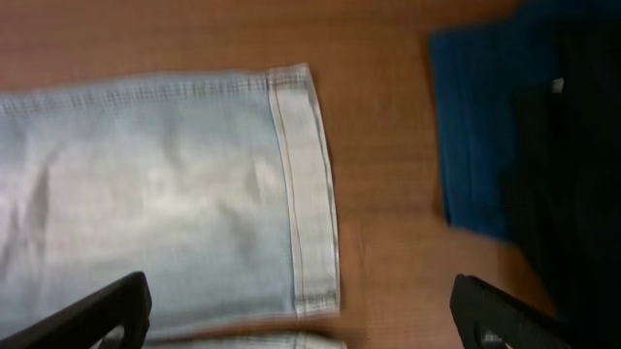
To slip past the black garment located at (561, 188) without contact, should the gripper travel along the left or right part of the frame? left
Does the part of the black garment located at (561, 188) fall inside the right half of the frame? yes
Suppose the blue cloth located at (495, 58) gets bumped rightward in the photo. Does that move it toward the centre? no
